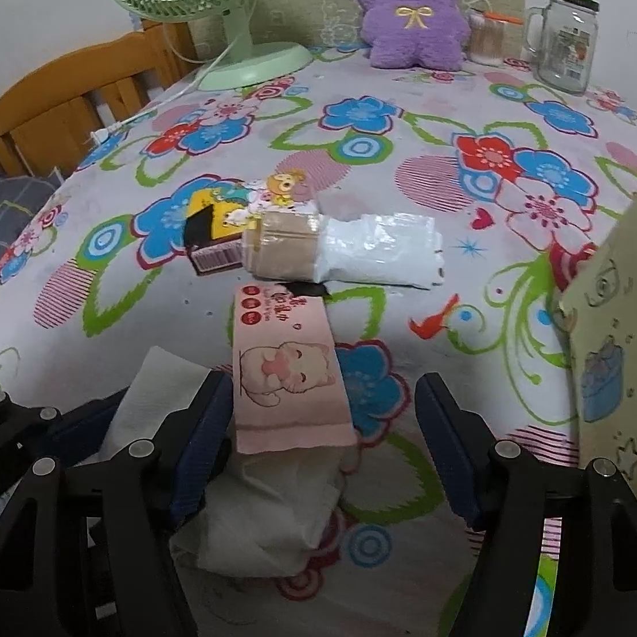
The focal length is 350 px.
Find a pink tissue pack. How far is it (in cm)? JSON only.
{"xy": [289, 389], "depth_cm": 12.2}
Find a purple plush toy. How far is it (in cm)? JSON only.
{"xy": [404, 39], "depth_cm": 33.9}
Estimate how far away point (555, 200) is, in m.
0.198
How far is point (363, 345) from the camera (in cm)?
15.3
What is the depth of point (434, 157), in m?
0.236
